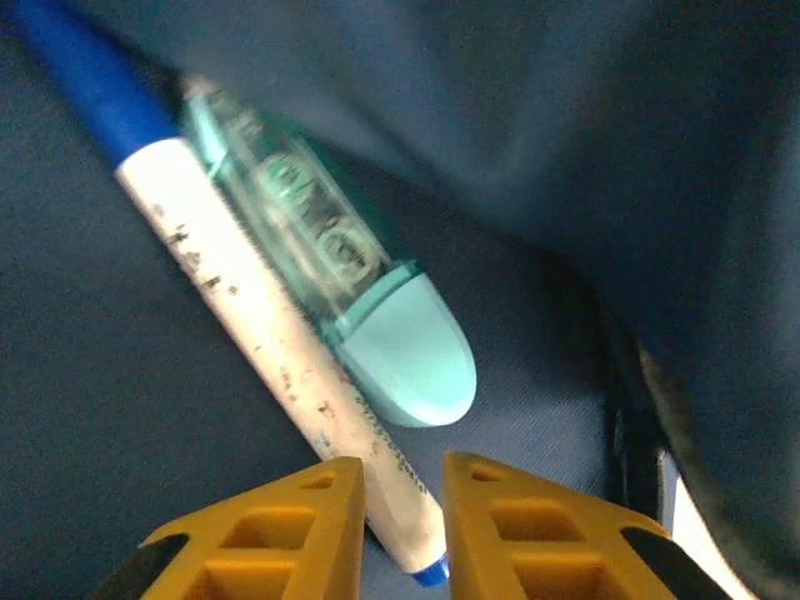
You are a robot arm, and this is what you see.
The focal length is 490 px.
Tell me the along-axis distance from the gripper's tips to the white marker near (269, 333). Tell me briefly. 1.8 cm or so.
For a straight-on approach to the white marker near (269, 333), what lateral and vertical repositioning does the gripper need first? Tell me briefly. Translate 2.8 cm left and 2.2 cm up.
